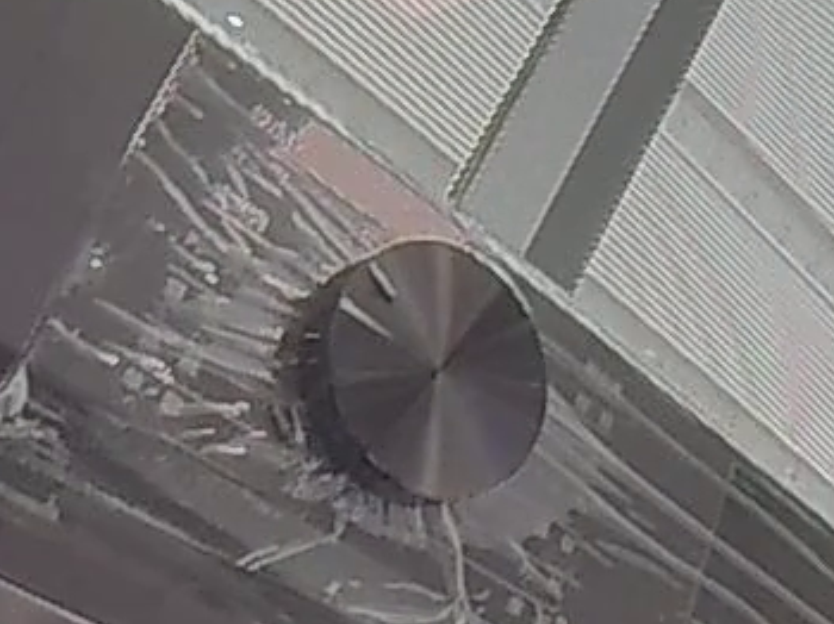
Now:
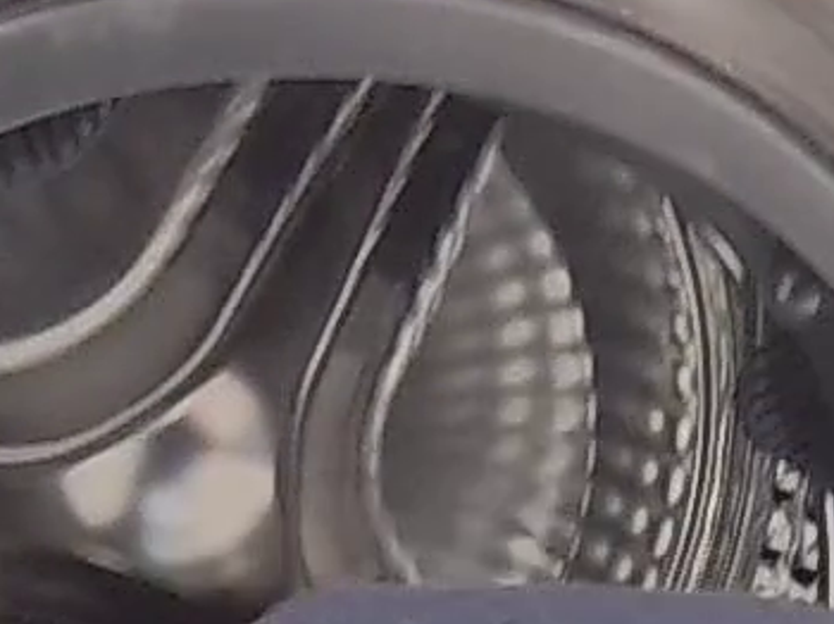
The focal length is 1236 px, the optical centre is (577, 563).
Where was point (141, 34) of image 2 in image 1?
out of view
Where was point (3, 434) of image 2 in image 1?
out of view
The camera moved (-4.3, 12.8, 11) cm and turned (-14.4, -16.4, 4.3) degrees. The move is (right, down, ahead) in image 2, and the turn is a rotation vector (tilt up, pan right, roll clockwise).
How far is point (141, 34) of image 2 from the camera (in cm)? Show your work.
In image 1: out of view, so can't triangulate
Estimated depth ≈ 15.7 cm
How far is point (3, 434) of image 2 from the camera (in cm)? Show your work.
In image 1: out of view, so can't triangulate
Estimated depth ≈ 42.8 cm
